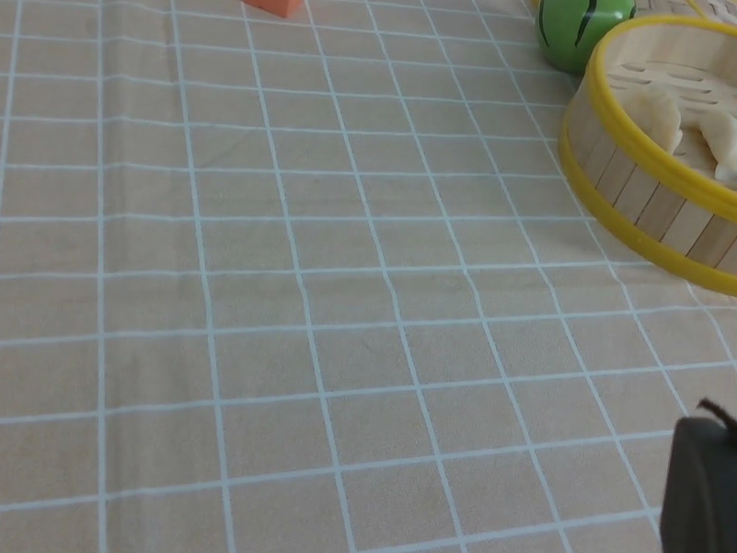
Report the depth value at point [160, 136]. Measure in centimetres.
49.5 centimetres.

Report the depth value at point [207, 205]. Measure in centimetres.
46.5 centimetres.

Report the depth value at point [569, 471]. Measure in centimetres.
39.7 centimetres.

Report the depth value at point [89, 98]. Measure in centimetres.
50.3 centimetres.

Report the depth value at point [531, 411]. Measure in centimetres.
41.7 centimetres.

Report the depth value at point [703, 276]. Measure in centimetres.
50.1 centimetres.

